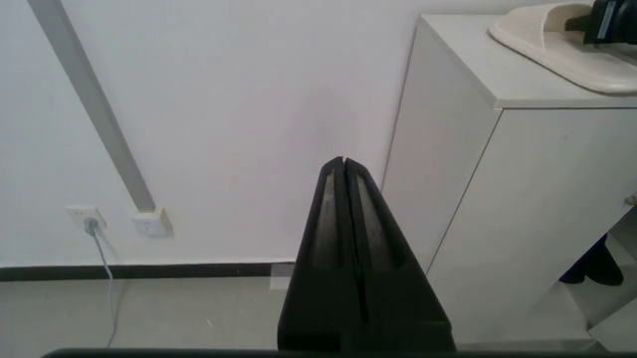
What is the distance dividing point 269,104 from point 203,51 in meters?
0.134

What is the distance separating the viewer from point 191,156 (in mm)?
653

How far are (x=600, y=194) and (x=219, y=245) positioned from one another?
0.774m

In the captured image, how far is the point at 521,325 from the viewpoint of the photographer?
2.494ft

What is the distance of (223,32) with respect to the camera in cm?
49.5

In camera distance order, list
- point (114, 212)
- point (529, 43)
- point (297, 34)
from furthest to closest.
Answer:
point (114, 212) > point (297, 34) > point (529, 43)

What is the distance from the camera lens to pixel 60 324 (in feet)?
2.826

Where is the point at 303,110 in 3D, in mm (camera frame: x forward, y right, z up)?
(594, -25, 128)

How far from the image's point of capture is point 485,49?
376mm

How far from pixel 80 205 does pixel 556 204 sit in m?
0.898

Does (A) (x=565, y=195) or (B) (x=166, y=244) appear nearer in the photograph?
(A) (x=565, y=195)

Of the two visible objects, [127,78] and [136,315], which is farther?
[136,315]

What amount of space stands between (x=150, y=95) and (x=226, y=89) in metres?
0.131

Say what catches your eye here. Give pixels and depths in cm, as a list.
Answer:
- cabinet (518, 199): 36.4 cm

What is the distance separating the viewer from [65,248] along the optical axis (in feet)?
2.804

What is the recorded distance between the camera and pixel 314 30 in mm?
500

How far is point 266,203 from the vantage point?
756 millimetres

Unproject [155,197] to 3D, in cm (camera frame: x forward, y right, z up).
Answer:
(72.6, -35.8, -3.5)
